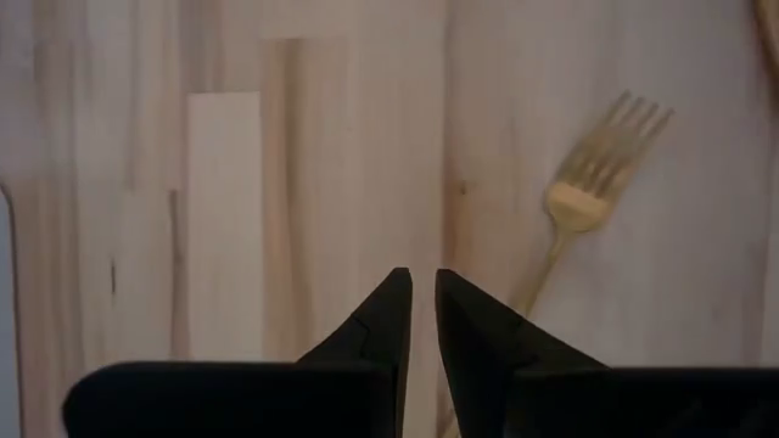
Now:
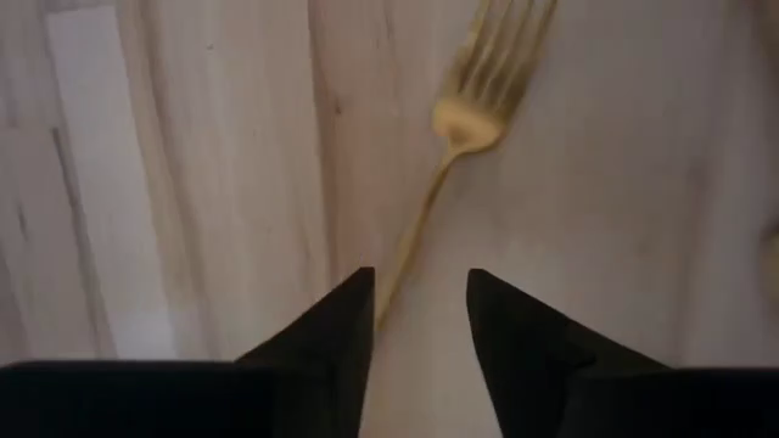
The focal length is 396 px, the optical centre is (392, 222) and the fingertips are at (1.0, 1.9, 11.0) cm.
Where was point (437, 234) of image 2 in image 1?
[547, 299]
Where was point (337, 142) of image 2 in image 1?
[460, 218]
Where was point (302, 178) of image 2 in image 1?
[423, 246]
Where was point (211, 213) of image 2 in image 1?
[326, 273]
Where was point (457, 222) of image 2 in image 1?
[564, 289]
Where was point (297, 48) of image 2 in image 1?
[431, 138]
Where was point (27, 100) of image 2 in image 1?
[151, 165]
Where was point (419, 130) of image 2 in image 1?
[532, 214]
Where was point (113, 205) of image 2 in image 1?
[222, 263]
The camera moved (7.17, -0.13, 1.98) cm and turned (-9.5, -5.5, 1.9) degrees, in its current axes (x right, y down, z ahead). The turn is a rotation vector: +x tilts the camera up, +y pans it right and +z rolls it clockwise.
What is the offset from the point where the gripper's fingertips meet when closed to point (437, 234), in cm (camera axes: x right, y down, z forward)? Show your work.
Match in image 1: (547, 299)
Lens distortion: small
With the camera's turn undone = (547, 299) rotated by (9.5, 5.5, -1.9) degrees = (591, 228)
Shift in x = 591 - 437 = 154 px
Pixels from centre = 591 - 392 = 199 px
Depth = (focal length * move right - pixels from centre * move ahead) / shift = (396 * 7.17 - 199 * 1.98) / 154 = (2839.32 - 394.02) / 154 = 2445.3 / 154 = 15.9 cm
Right of the camera = (x - centre x) * depth / focal length = (437 - 392) * 15.9 / 396 = 1.8 cm
Down from the camera = (y - centre y) * depth / focal length = (234 - 222) * 15.9 / 396 = 0.5 cm
From the fingertips = (right, down, depth) - fingertips = (1.8, 0.5, 15.9) - (1.0, 1.9, 11.0) = (0.8, -1.4, 4.9) cm
Between the fingers? no
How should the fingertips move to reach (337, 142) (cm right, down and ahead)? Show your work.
Match in image 1: (460, 218)
Lens distortion: small
With the camera's turn undone = (460, 218) rotated by (9.5, 5.5, -1.9) degrees = (500, 148)
Shift in x = 500 - 337 = 163 px
Pixels from centre = 500 - 392 = 108 px
Depth = (focal length * move right - pixels from centre * move ahead) / shift = (396 * 7.17 - 108 * 1.98) / 163 = (2839.32 - 213.84) / 163 = 2625.48 / 163 = 16.1 cm
Right of the camera = (x - centre x) * depth / focal length = (337 - 392) * 16.1 / 396 = -2.2 cm
Down from the camera = (y - centre y) * depth / focal length = (142 - 222) * 16.1 / 396 = -3.3 cm
From the fingertips = (right, down, depth) - fingertips = (-2.2, -3.3, 16.1) - (1.0, 1.9, 11.0) = (-3.2, -5.2, 5.1) cm
Between the fingers? no
